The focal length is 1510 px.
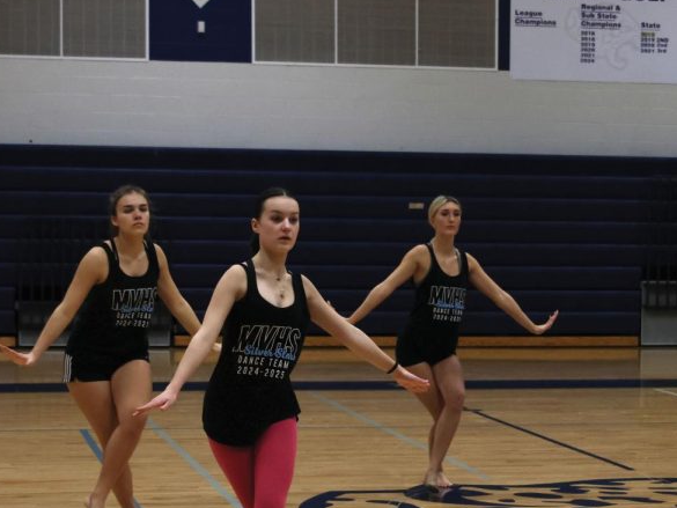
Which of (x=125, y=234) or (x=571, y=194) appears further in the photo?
(x=571, y=194)

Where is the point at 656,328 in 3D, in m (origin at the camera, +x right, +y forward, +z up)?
(4.26, 19.93, -0.99)

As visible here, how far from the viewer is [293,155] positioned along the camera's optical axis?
63.6 feet

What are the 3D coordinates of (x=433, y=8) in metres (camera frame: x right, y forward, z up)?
(1.25, 19.89, 3.23)

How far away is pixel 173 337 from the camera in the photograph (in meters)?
19.0

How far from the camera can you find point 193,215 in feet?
62.9

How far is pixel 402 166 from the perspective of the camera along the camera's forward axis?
19529 millimetres

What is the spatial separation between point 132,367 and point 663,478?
3562 millimetres

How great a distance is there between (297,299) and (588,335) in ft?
47.7

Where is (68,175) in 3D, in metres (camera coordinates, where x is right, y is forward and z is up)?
(-3.32, 19.01, 0.97)

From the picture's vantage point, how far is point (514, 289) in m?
19.6

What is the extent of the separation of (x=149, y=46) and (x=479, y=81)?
4.30 m

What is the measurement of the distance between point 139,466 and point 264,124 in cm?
1017

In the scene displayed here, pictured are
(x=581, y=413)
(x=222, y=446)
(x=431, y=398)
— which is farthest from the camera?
(x=581, y=413)

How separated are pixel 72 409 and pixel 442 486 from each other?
5.17 meters

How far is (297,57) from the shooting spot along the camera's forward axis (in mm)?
19654

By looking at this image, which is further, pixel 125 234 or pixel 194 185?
pixel 194 185

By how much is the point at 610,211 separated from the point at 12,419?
9.83 metres

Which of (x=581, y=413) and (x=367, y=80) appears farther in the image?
(x=367, y=80)

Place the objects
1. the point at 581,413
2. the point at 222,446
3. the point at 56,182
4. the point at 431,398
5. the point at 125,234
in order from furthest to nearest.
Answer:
the point at 56,182
the point at 581,413
the point at 431,398
the point at 125,234
the point at 222,446

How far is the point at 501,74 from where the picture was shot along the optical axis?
20.0 metres

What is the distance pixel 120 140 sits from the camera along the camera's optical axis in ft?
63.5

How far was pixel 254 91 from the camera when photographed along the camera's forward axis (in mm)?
19562
